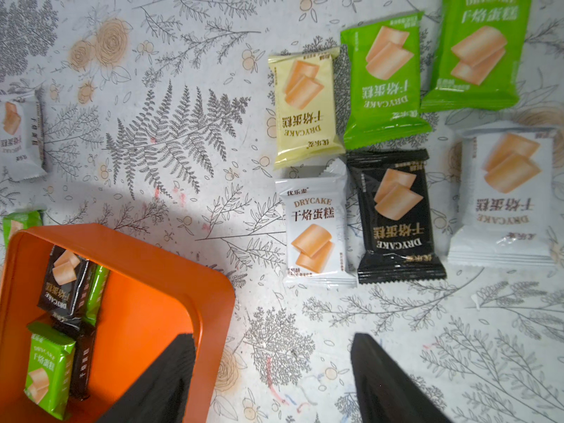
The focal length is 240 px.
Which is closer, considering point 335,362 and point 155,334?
point 335,362

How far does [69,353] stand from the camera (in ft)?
0.69

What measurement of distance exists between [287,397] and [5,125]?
0.38 m

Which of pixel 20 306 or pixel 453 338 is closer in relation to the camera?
pixel 453 338

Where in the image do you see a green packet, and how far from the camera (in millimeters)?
(48, 367), 210 millimeters

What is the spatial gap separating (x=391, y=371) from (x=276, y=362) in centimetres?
15.0

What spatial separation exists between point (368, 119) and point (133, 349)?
28.5cm

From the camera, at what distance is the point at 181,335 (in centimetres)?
8.7

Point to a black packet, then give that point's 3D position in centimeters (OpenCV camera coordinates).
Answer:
[64,278], at (-19.8, 5.7, 20.7)

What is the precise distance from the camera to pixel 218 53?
20.7 centimetres

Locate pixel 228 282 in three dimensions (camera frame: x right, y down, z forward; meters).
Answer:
(-0.047, 0.057, 0.203)

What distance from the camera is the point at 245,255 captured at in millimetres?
204

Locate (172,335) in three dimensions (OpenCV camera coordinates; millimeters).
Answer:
(-103, 109, 219)

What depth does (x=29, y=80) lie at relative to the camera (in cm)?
25.6

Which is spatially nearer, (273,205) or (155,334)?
(273,205)

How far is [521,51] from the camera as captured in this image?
0.15 meters

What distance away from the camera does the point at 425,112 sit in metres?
0.17

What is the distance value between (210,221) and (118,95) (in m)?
0.15

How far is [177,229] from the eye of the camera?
0.714ft
